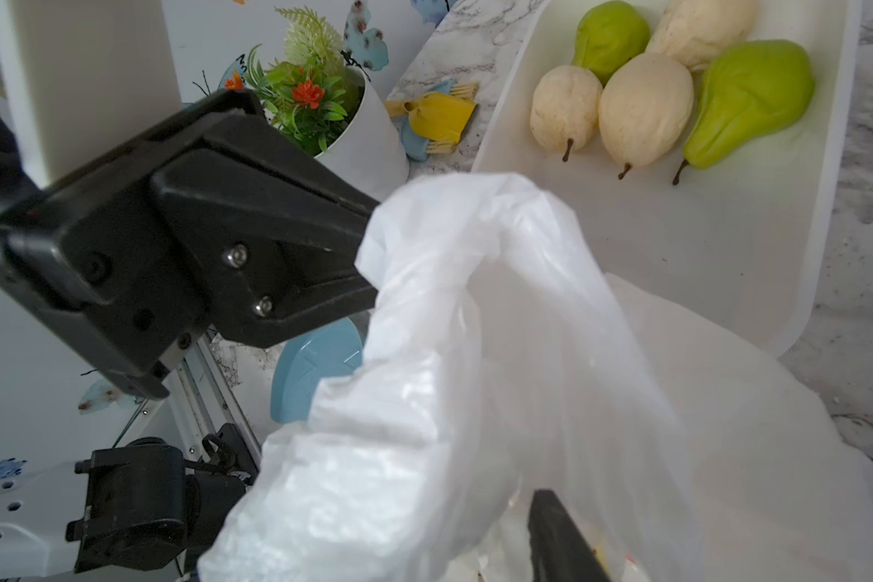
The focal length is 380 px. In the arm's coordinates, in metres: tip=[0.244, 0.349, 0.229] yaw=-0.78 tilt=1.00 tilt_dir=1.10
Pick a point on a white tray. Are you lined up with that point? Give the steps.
White tray: at (716, 242)
Where the gripper would land if lowered vertically: (589, 509)
Offset right in the image ≈ 0.123 m
Offset up in the image ≈ 0.175 m
Image right, in the arm's axes = (cos(yaw), sin(yaw)) = (cos(-0.78), sin(-0.78)) = (0.711, -0.703)
Image up, in the arm's axes = (-sin(yaw), cos(yaw)) = (0.703, 0.711)
Move = offset right × image right + offset up × image up = 0.123 × (0.711, -0.703) + 0.175 × (0.703, 0.711) = (0.210, 0.038) m
Target = tip + move = (0.244, 0.349) + (0.210, 0.038) = (0.454, 0.387) m
Length of the move = √(0.210² + 0.038²) = 0.213 m
Lined up (within 0.02 m)? 0.213 ≥ 0.02, so no
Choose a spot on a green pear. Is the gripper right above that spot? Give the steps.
Green pear: at (757, 90)
Where the gripper would land if lowered vertically: (589, 509)
Offset right in the image ≈ 0.163 m
Offset up in the image ≈ 0.252 m
Image right, in the arm's axes = (cos(yaw), sin(yaw)) = (cos(-0.78), sin(-0.78)) = (0.711, -0.703)
Image up, in the arm's axes = (-sin(yaw), cos(yaw)) = (0.703, 0.711)
Move = offset right × image right + offset up × image up = 0.163 × (0.711, -0.703) + 0.252 × (0.703, 0.711) = (0.293, 0.065) m
Target = tip + move = (0.244, 0.349) + (0.293, 0.065) = (0.537, 0.414) m
Length of the move = √(0.293² + 0.065²) = 0.300 m
Lined up (within 0.02 m)? 0.300 ≥ 0.02, so no
